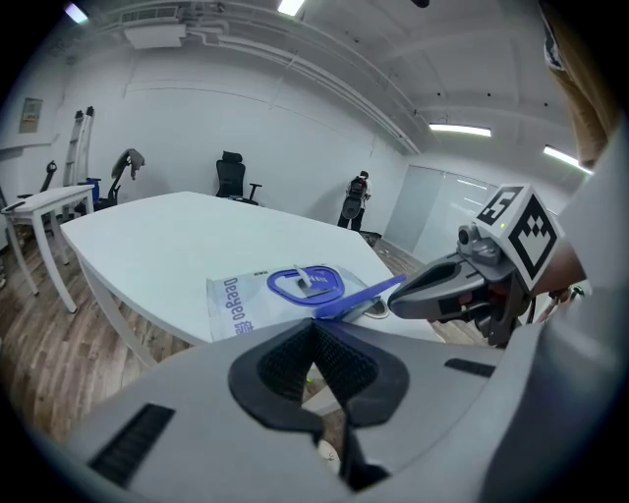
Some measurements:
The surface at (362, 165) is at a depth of 3.188 meters.
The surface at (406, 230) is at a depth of 3.798 meters.
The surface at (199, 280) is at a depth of 0.174 meters.
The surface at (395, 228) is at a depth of 4.121 meters.
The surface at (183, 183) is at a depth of 1.790 meters.
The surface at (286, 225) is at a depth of 0.505 meters.
